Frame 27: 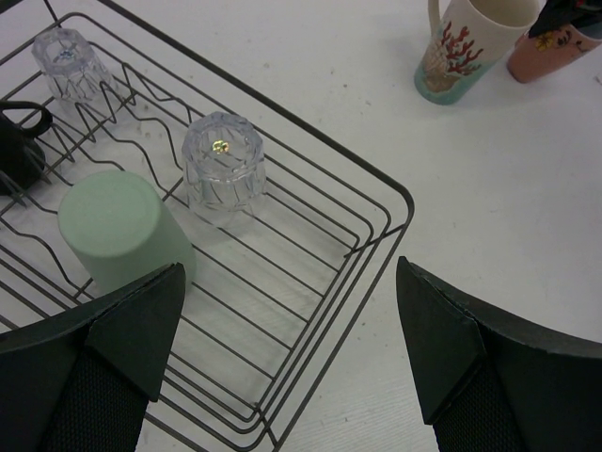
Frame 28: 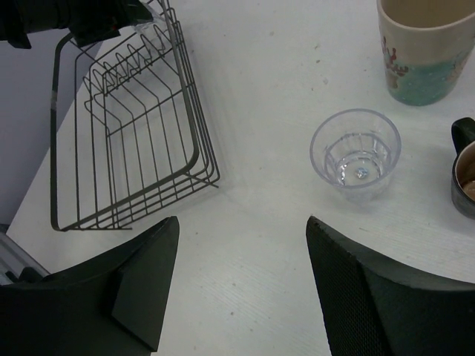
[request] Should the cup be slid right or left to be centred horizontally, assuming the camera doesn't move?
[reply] Left
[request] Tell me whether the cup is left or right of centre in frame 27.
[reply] Left
